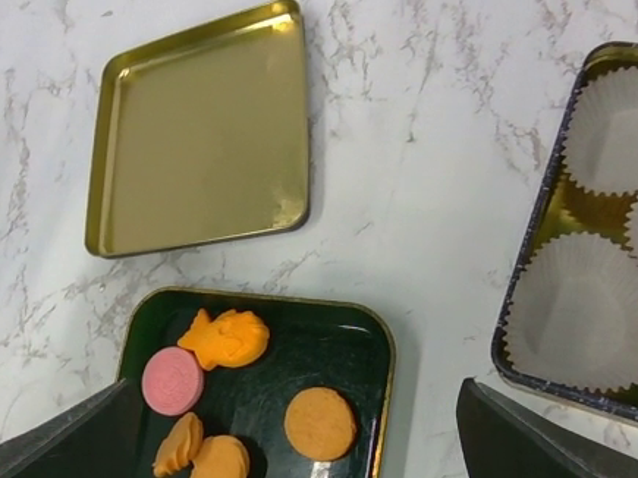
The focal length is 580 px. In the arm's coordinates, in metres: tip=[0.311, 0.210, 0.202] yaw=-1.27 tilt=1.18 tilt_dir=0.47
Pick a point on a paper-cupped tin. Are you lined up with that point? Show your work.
Paper-cupped tin: pixel (540, 302)
Going straight down, the gripper lands at: (424, 442)
Offset right in the picture ~ 0.068 m
Offset up in the picture ~ 0.064 m
Picture right, in the arm's axes = (cos(yaw), sin(yaw)) = (cos(-1.27), sin(-1.27)) = (0.296, -0.955)
Picture up, in the arm's axes = (-sin(yaw), cos(yaw)) = (0.955, 0.296)
Move = offset right * picture right + offset up * picture up = 0.068 * (0.296, -0.955) + 0.064 * (0.955, 0.296) = (0.081, -0.046) m
Target = tip + move = (0.311, 0.210) + (0.081, -0.046) = (0.392, 0.164) m
Length of the move = sqrt(0.081**2 + (-0.046)**2) = 0.093 m
Lined up (within 0.02 m)? 0.093 >= 0.02, so no
